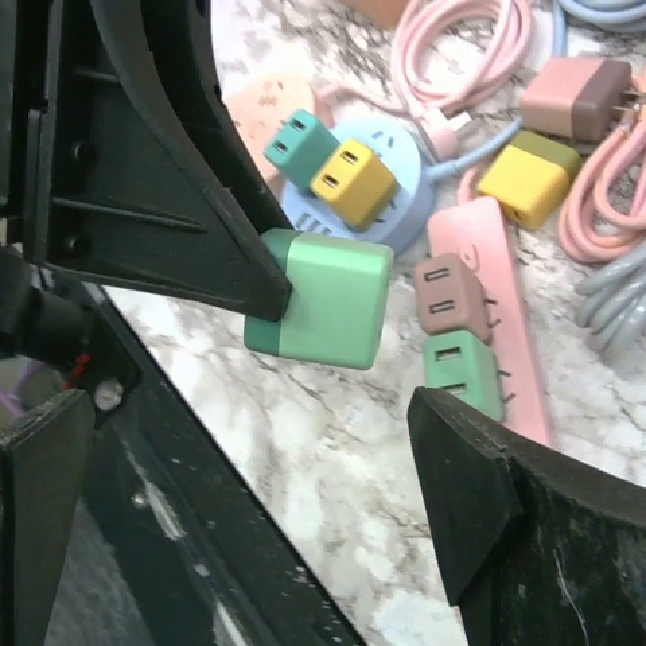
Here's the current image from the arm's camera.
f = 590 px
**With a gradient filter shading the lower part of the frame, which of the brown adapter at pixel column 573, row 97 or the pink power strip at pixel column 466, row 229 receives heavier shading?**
The pink power strip.

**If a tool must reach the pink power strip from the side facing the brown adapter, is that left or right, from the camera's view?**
Right.

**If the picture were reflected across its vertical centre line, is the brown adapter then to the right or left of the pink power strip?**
Left.

